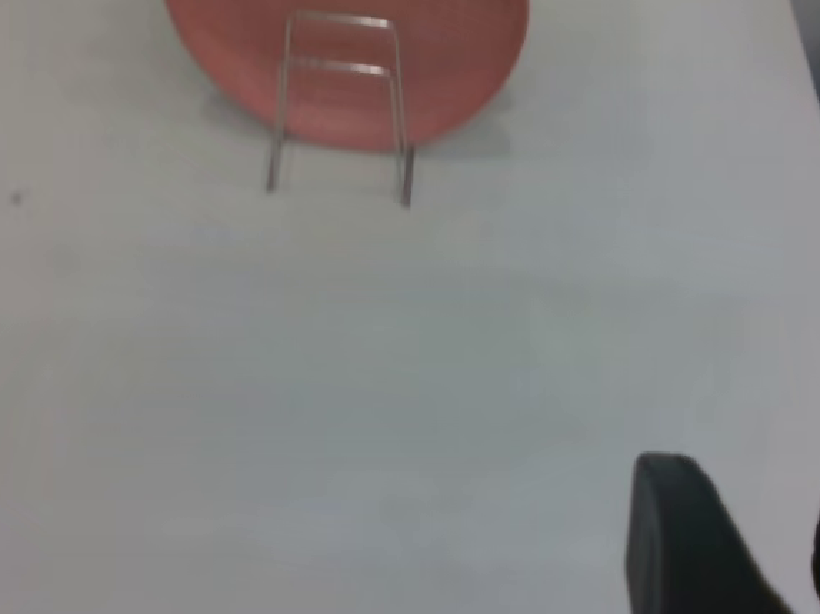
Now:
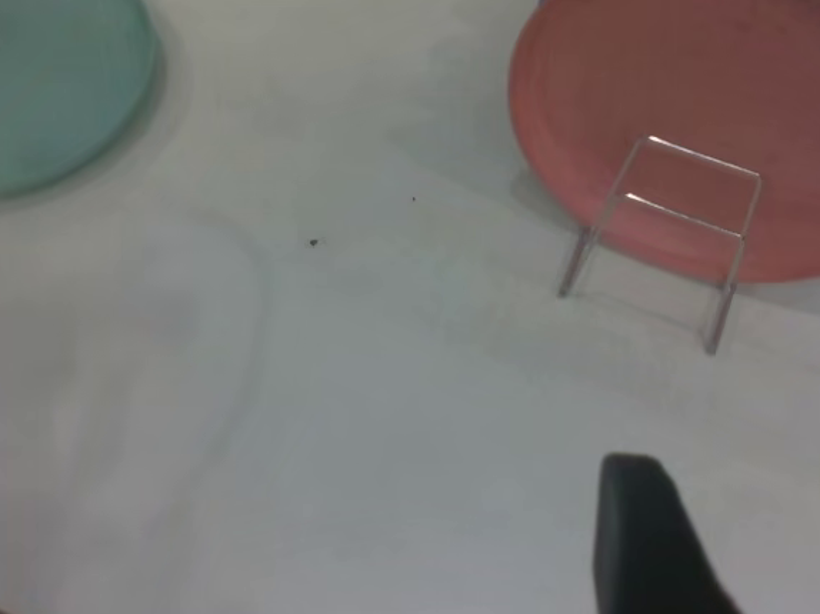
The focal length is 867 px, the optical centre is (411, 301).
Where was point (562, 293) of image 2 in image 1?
[269, 188]
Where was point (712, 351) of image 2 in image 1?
[406, 204]
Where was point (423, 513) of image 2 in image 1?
[186, 397]
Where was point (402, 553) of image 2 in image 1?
[174, 436]
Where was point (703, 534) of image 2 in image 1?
[433, 342]
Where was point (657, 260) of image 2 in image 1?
[344, 142]
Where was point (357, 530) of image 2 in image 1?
[126, 430]
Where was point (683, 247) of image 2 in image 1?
[362, 125]
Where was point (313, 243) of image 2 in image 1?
[16, 198]
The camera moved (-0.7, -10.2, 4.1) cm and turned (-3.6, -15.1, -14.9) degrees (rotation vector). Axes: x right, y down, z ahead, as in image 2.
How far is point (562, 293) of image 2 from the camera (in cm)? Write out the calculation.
In image 1: (269, 188)
Lens distortion: small
Without the rotation = (269, 188) rotated by (3.6, 15.1, 14.9) degrees = (538, 130)
Shift in y = 130 − 293 = -163 px
Pixels from centre = 130 − 301 = -171 px
Depth = (focal length × move down − pixels from centre × move ahead) ÷ shift = (867 × (-10.2) − (-171) × 4.1) ÷ (-163) = (-8843.4 − (-701.1)) ÷ (-163) = -8142.3 ÷ (-163) = 50.0 cm
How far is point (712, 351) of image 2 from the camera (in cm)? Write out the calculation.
In image 1: (406, 204)
Lens distortion: small
Without the rotation = (406, 204) rotated by (3.6, 15.1, 14.9) degrees = (672, 177)
Shift in y = 177 − 351 = -174 px
Pixels from centre = 177 − 301 = -124 px
Depth = (focal length × move down − pixels from centre × move ahead) ÷ shift = (867 × (-10.2) − (-124) × 4.1) ÷ (-174) = (-8843.4 − (-508.4)) ÷ (-174) = -8335 ÷ (-174) = 47.9 cm
